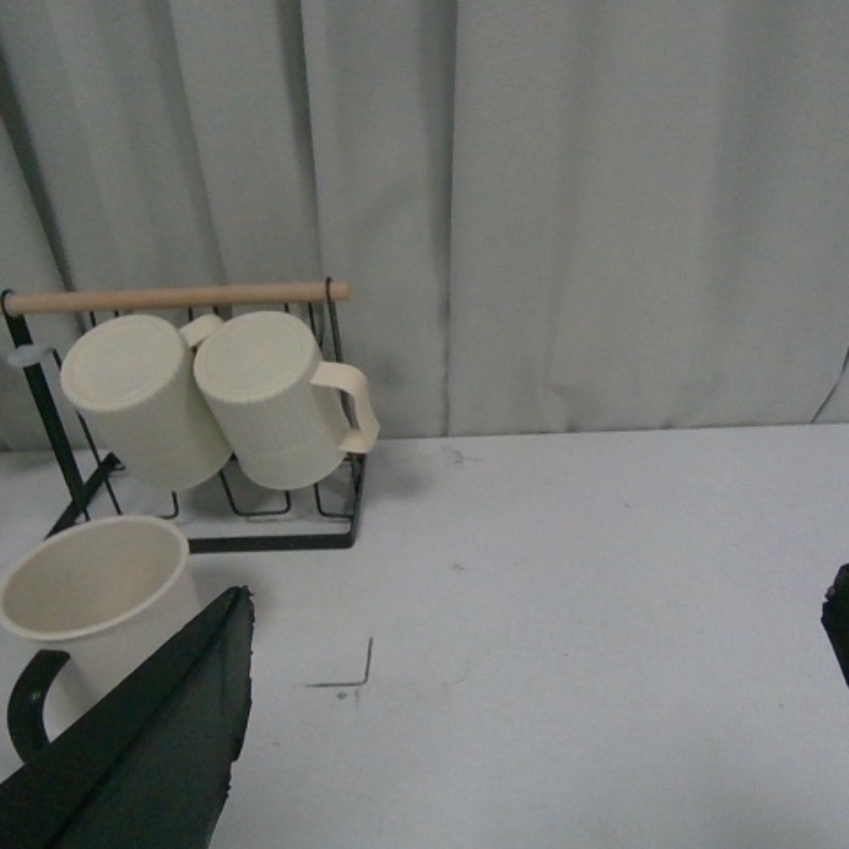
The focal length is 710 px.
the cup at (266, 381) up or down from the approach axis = down
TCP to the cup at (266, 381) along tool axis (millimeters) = 296
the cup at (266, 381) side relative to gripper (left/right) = left
